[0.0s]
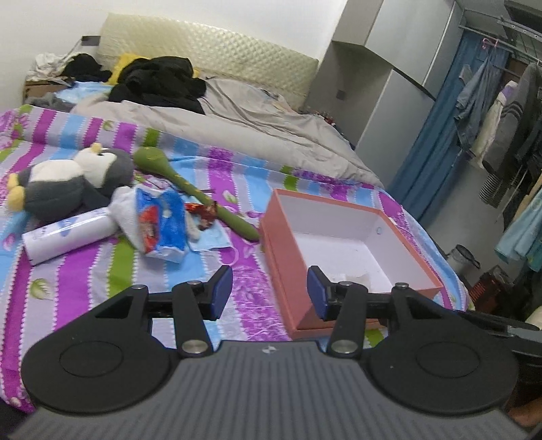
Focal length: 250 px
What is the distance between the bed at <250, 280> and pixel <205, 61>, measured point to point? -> About 1841 mm apart.
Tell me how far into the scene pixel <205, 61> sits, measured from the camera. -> It's about 1670 mm away.
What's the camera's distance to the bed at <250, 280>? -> Its depth is about 457 mm.
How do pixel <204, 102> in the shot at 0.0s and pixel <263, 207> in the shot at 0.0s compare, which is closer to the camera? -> Pixel <263, 207> in the shot at 0.0s is nearer the lens.
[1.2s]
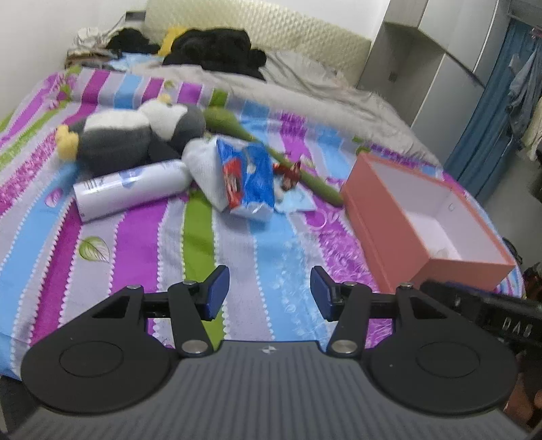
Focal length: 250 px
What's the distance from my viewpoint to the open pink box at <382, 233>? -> It's roughly 392 mm from the lens.
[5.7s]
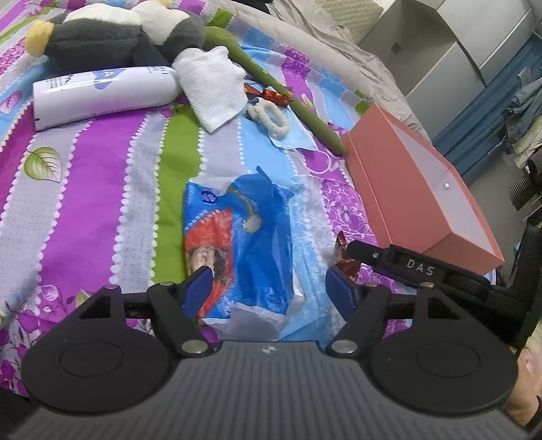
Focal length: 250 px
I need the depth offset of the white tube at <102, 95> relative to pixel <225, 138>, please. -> Close to -110 mm.
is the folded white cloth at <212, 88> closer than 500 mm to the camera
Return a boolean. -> true
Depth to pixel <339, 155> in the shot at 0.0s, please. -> Maybe 1179 mm.
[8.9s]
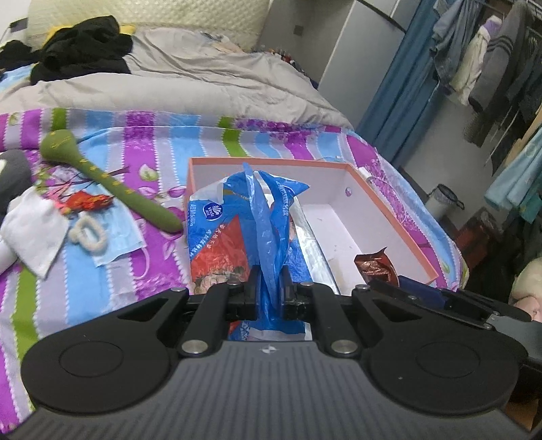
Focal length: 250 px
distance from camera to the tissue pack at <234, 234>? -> It's 158 mm away.
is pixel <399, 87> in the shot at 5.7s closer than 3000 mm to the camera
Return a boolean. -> true
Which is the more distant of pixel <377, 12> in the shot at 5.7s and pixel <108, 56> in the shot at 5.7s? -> My answer is pixel <377, 12> in the shot at 5.7s.
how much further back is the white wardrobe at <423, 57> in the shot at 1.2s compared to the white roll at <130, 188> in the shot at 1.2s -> Roughly 1230 mm.
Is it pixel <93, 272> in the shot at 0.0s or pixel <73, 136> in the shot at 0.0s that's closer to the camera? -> Pixel <93, 272> in the shot at 0.0s is closest.
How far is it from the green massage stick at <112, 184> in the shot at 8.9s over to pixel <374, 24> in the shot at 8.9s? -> 2114 mm
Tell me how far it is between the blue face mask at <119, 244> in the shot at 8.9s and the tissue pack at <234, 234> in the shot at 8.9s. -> 300 mm or so.
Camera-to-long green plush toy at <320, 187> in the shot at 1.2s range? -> 538 mm, roughly.
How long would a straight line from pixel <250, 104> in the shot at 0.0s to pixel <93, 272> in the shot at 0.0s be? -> They're about 1072 mm apart.
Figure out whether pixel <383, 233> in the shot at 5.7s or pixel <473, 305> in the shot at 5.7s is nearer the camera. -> Pixel <473, 305> in the shot at 5.7s.
